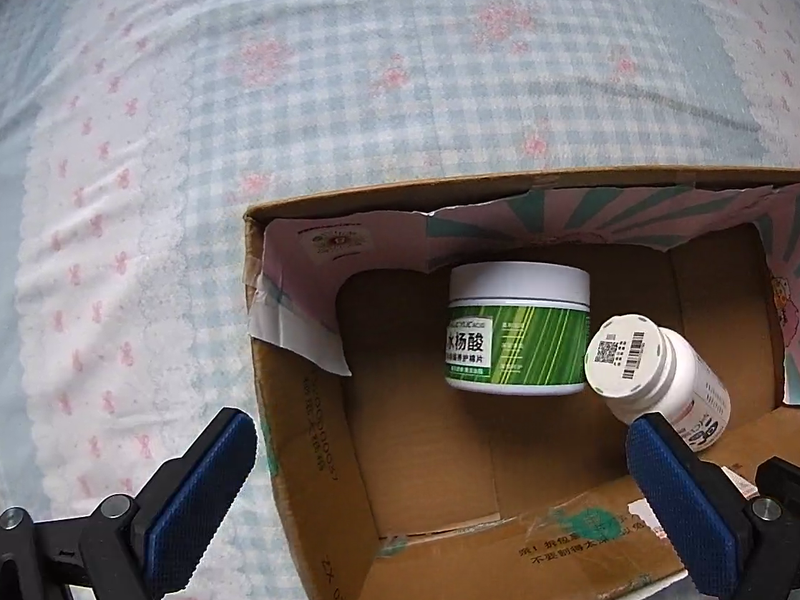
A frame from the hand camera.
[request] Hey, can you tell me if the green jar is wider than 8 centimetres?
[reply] No.
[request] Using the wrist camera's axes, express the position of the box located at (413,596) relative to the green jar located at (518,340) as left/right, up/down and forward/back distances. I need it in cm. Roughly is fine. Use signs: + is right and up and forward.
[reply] -4, -11, -2
